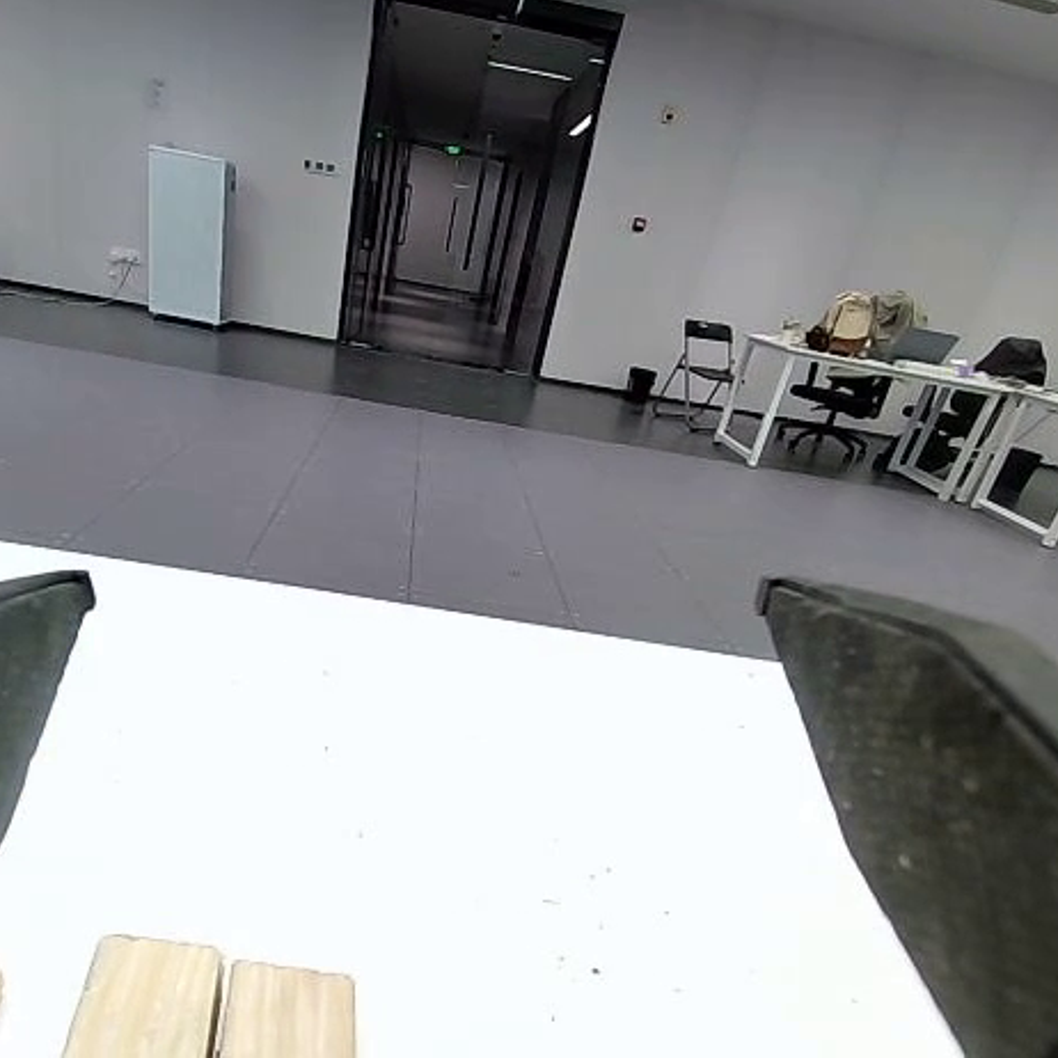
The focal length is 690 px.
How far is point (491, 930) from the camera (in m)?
0.26
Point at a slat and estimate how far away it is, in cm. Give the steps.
Pixel: (149, 999)
Opposite edges: (82, 996), (215, 1005)
Apparent span = √((215 - 82)² + (1005 - 996)²) = 133 px
Actual span ≈ 3.8 cm
Distance from the camera = focal length × actual span / apparent span = 690 × 3.8 / 133 = 19.7 cm
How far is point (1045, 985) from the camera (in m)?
0.06
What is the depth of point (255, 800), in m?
0.30
